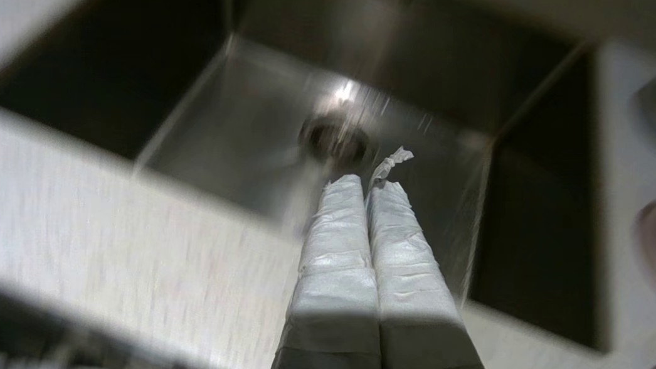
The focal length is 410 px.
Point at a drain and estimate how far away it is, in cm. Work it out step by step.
Location: (334, 140)
Opposite edges: (302, 127), (371, 158)
Span in the image = √((371 - 302)² + (158 - 127)²) = 76 px
True span ≈ 11.4 cm
Depth = focal length · true span / span in the image = 410 · 11.4 / 76 = 61.5 cm
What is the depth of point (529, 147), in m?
0.52
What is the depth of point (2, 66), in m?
0.31
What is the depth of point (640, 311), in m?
0.30
